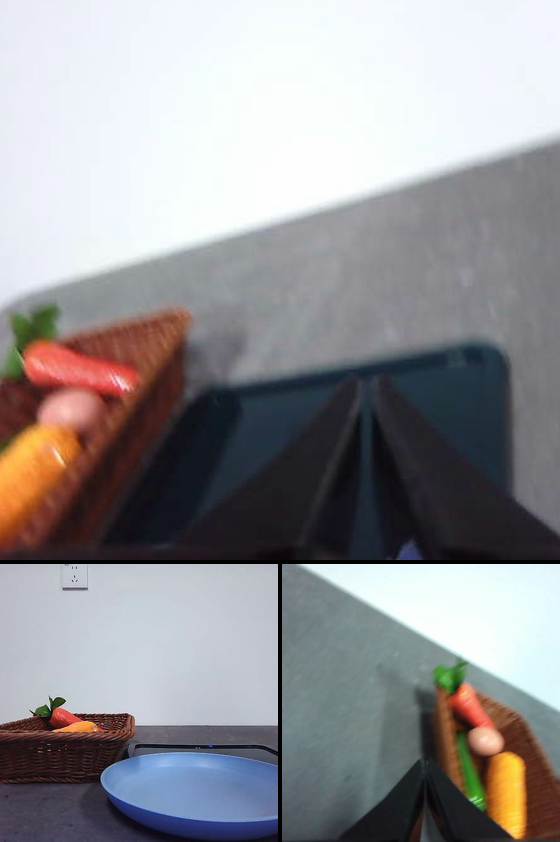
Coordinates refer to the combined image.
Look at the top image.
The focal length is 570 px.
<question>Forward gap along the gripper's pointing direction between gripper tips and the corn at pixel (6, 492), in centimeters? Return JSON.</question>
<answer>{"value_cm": 20.7}</answer>
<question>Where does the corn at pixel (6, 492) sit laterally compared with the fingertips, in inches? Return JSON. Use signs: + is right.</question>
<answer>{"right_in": -9.8}</answer>
